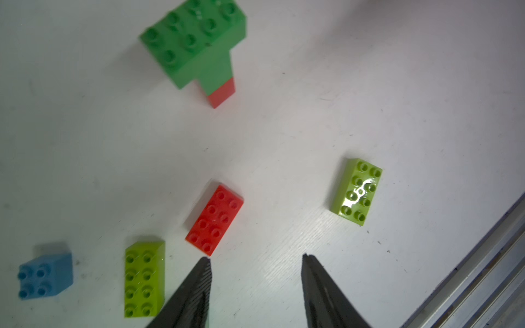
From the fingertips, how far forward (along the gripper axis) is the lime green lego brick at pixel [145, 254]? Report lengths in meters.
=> 0.06 meters.
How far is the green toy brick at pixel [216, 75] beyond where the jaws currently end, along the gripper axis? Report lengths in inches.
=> 4 inches.
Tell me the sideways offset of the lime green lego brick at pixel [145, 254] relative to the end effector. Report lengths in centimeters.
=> 11 centimeters to the left.
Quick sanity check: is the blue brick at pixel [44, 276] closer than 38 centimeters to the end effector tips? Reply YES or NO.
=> YES.
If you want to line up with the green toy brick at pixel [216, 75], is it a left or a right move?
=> Left.
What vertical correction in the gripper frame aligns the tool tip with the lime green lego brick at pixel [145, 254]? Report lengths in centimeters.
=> 7 centimeters down.
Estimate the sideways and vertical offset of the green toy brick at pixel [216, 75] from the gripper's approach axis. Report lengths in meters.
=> 0.04 meters to the left; 0.08 meters up.
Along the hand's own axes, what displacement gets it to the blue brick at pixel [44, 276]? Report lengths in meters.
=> 0.20 meters to the left; 0.08 meters down; 0.05 meters forward.
